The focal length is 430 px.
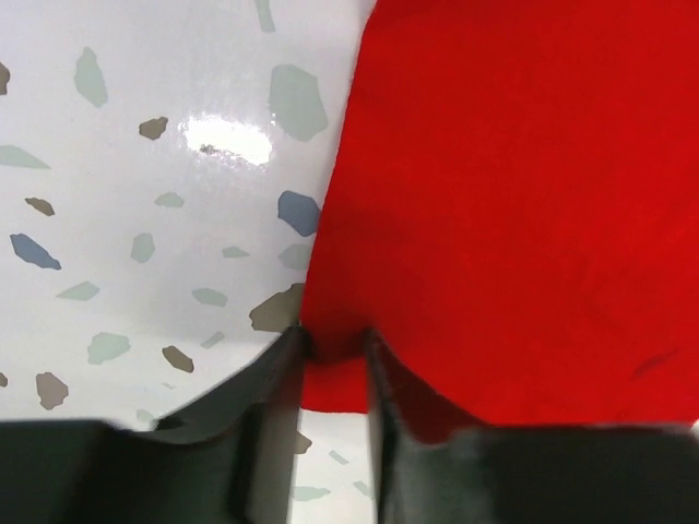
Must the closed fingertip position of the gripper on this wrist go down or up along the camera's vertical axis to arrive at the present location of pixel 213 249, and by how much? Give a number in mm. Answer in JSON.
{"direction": "up", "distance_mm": 29}

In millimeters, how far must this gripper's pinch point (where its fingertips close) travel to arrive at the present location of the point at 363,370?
17

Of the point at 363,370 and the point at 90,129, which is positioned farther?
the point at 363,370

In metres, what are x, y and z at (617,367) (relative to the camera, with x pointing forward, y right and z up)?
(0.152, 0.094, -0.037)

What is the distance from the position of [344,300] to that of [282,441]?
0.050m

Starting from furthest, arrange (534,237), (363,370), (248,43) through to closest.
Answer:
1. (363,370)
2. (534,237)
3. (248,43)

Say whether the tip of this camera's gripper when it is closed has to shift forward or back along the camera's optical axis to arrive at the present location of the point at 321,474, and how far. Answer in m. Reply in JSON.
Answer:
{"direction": "forward", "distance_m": 0.041}

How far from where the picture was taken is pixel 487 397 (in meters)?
0.159

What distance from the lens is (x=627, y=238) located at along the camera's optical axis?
12.7cm

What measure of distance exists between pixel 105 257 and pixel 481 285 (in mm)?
120

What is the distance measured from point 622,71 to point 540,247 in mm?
50

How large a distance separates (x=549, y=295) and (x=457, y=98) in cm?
7.1

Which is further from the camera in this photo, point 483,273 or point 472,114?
point 483,273

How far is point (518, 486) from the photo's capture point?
0.100ft

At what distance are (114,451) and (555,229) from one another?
12.4cm

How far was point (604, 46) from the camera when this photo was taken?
102 millimetres

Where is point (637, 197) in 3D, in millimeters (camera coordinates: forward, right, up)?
(121, 81, 20)

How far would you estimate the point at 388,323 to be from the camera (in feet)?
0.468

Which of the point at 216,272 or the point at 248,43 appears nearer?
the point at 248,43

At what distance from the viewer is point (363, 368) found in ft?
0.499

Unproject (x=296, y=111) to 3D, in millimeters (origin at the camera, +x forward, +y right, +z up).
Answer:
(113, -16, 41)

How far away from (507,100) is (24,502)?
0.116 meters

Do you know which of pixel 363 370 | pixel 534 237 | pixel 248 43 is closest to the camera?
pixel 248 43

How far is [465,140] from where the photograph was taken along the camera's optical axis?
114 mm

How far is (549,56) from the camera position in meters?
0.103

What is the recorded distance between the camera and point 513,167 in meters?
0.117

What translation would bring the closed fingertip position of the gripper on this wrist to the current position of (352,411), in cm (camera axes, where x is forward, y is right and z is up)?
(1.5, 0.7, -3.2)
